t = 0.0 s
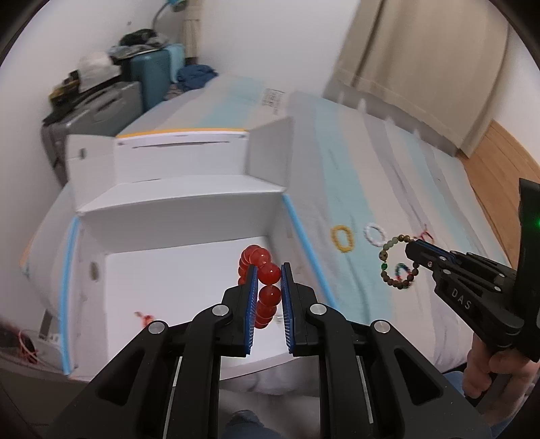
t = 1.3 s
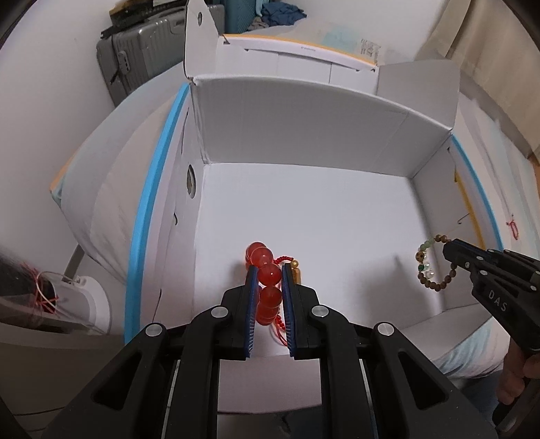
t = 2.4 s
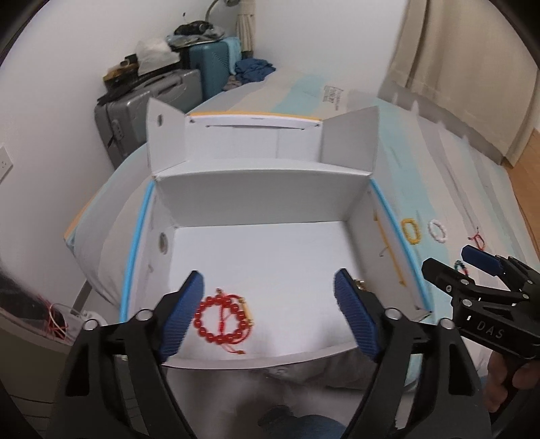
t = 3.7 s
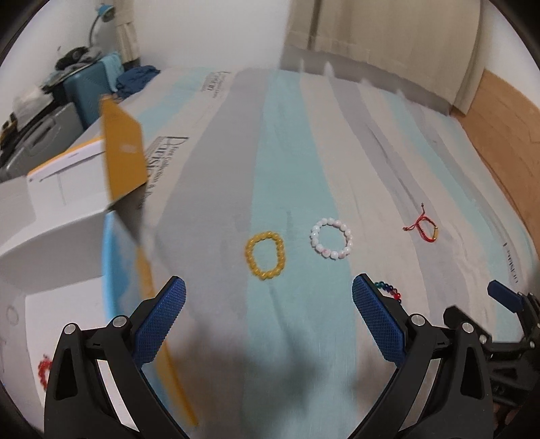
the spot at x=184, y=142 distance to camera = 45.7 cm
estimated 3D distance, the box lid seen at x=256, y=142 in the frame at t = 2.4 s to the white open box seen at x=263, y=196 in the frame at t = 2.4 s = 22.2 cm
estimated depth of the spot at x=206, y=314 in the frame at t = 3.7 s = 22.8 cm
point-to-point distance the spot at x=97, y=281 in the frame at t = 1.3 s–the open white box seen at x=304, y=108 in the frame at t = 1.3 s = 40.1 cm
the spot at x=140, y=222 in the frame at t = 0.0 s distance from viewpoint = 27.4 cm
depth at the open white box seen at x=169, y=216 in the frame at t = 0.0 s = 28.8 cm
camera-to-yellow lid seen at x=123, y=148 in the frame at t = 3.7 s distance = 21.2 cm
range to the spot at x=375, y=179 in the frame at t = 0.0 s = 66.7 cm
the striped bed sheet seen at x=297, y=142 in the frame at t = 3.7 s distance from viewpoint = 48.7 cm
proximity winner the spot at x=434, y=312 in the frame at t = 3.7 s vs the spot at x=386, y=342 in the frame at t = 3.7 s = the spot at x=386, y=342 in the frame at t = 3.7 s
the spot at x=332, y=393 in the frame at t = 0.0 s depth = 4.0 cm
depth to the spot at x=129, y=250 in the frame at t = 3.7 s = 18.9 cm
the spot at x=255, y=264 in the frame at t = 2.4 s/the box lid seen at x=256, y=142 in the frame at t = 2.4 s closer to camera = the spot at x=255, y=264 in the frame at t = 2.4 s
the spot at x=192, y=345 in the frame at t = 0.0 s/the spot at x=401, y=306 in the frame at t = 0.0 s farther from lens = the spot at x=401, y=306 in the frame at t = 0.0 s
